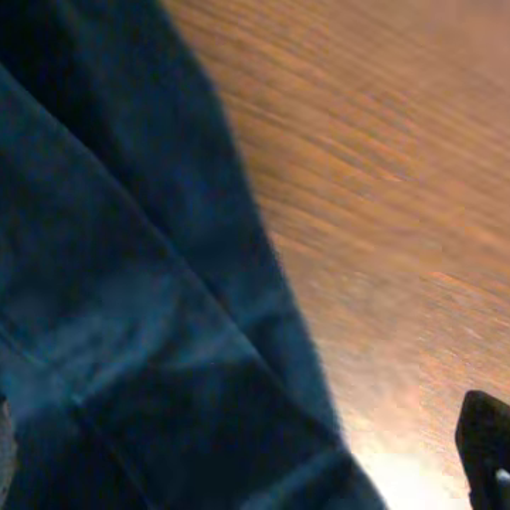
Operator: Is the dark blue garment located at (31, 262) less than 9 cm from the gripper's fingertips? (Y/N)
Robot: Y
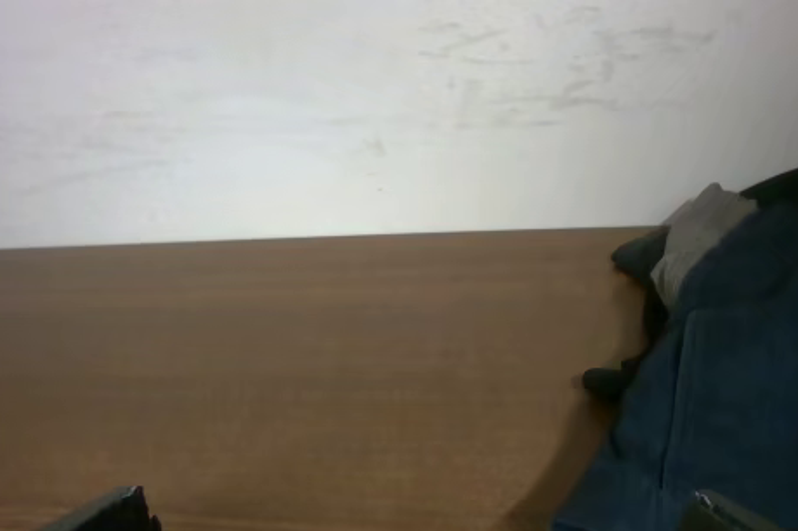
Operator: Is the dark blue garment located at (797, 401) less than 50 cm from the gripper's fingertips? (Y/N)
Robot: Y
